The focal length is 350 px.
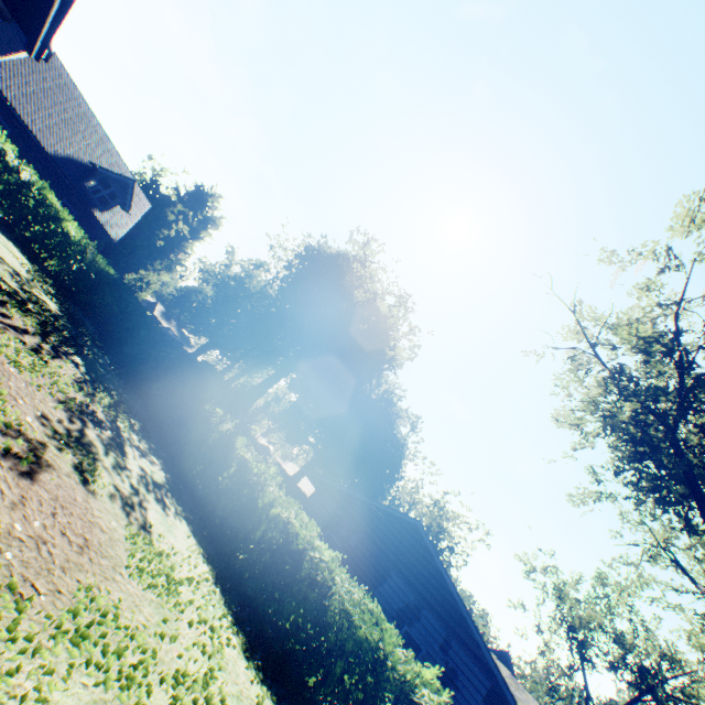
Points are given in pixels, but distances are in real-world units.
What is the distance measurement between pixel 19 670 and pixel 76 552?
1.76m

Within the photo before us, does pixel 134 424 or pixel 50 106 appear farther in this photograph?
pixel 50 106

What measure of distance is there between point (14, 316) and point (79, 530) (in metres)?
7.03

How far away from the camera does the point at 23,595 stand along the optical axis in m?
3.63

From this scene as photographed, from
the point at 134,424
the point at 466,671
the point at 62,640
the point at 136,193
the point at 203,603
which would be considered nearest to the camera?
the point at 62,640

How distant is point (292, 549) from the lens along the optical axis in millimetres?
10031

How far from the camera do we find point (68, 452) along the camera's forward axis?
21.0ft

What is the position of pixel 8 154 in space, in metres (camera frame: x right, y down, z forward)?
(-14.06, -8.08, 14.40)

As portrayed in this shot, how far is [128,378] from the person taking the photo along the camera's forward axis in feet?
52.0

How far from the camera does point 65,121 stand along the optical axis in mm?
23422

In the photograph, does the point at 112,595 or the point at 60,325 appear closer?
the point at 112,595

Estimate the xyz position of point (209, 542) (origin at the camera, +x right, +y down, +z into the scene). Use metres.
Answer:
(-3.91, 5.21, 9.66)

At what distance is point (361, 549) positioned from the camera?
15977 mm

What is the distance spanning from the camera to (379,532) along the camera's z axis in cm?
1630

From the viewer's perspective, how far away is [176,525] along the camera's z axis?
27.4 ft

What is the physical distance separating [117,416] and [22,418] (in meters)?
4.44

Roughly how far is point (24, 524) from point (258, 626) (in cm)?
603

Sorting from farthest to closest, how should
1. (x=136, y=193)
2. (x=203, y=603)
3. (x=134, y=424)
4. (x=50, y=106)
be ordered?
(x=136, y=193), (x=50, y=106), (x=134, y=424), (x=203, y=603)

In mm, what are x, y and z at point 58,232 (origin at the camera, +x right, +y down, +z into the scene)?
(-13650, -5557, 16391)

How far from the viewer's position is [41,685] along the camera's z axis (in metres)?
3.11

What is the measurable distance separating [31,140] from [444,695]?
32405mm

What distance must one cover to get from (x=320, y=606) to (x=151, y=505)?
14.9 ft

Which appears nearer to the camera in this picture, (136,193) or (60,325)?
(60,325)
